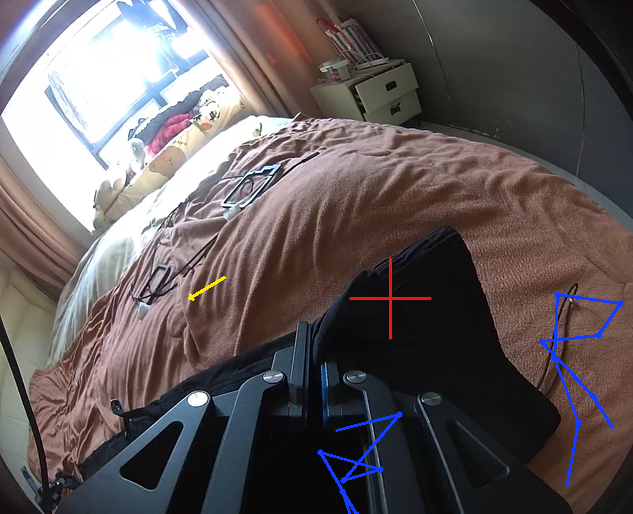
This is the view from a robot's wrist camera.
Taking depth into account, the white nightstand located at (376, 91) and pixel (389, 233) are 104.7cm apart.
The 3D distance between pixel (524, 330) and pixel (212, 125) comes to 142.2cm.
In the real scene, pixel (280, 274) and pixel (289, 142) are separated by 35.3cm, point to point.
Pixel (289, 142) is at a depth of 46.4cm.
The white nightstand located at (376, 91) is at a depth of 88.5cm.
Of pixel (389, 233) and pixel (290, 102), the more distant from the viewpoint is pixel (290, 102).
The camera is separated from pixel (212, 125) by 106.8cm.
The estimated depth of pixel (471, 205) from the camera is 20.8cm.
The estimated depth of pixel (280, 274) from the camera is 23.6cm.
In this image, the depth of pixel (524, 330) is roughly 13.4cm.
